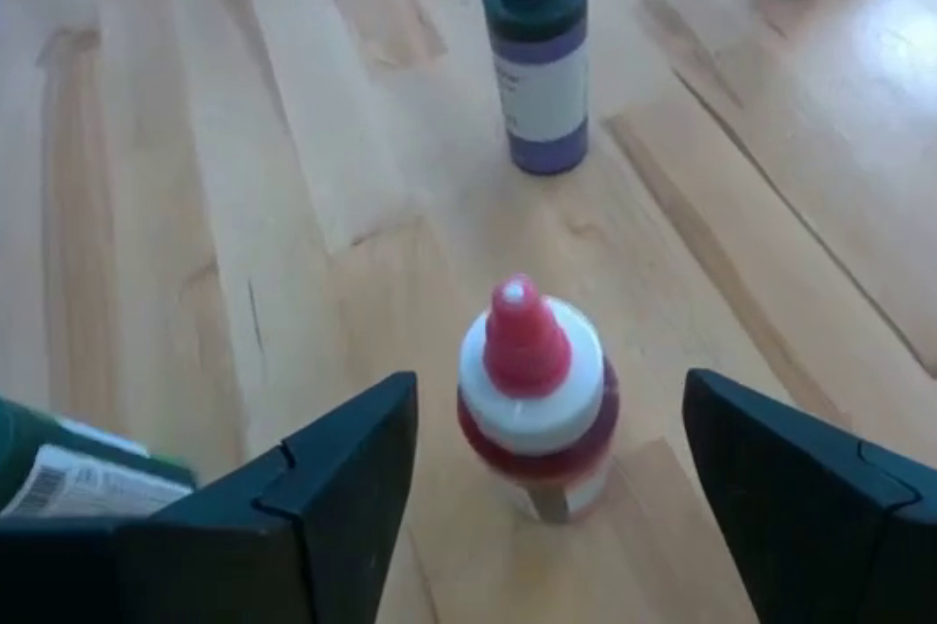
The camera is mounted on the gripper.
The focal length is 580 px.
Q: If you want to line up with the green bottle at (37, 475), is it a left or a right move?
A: left
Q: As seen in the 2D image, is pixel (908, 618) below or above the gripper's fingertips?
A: below
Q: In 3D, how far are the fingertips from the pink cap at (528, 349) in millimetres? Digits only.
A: 24
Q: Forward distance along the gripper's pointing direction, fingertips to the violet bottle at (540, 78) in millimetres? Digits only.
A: 119
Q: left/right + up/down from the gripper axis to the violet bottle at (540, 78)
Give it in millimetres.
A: left: 0, up: 60
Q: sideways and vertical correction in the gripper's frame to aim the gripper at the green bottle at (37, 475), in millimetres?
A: left: 127, down: 32
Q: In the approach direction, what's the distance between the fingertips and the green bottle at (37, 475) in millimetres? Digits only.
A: 19
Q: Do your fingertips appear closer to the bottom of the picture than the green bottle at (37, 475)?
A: no
